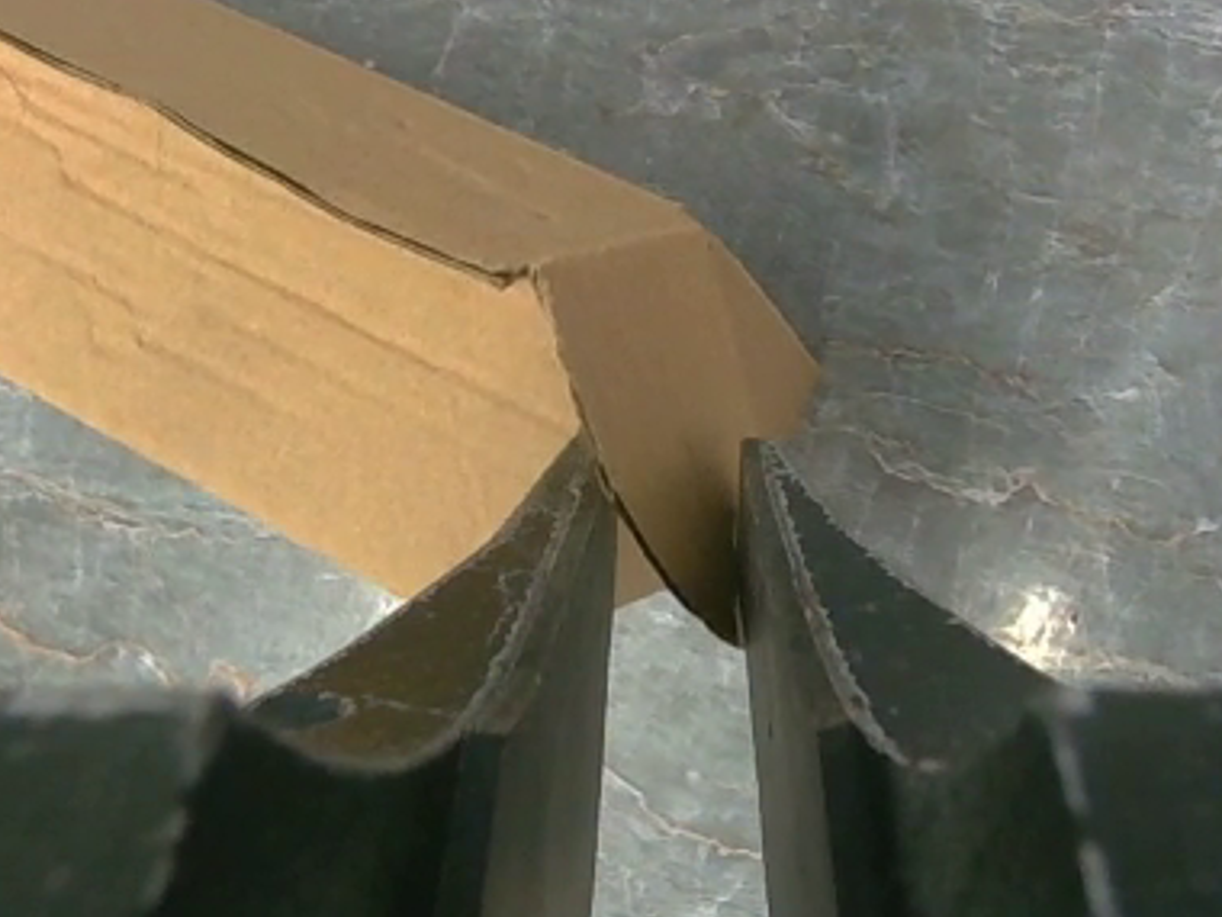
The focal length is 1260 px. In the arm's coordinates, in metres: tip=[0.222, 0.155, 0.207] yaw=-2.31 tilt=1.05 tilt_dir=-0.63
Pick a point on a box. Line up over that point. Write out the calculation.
Box: at (329, 294)
Spot straight below the gripper: (690, 468)
Gap right in the image ≈ -0.048 m
Gap up in the image ≈ 0.023 m
Image right, in the arm's axes = (cos(yaw), sin(yaw)) = (cos(-2.31), sin(-2.31)) = (-0.674, -0.739)
Image up, in the arm's axes = (-sin(yaw), cos(yaw)) = (0.739, -0.674)
Move = gap right × image right + gap up × image up = -0.048 × (-0.674, -0.739) + 0.023 × (0.739, -0.674) = (0.049, 0.020) m
Goal = tip + move = (0.222, 0.155) + (0.049, 0.020) = (0.271, 0.175) m
Length of the move = √(0.049² + 0.020²) = 0.053 m
Already lined up (within 0.02 m)? 0.053 ≥ 0.02, so no
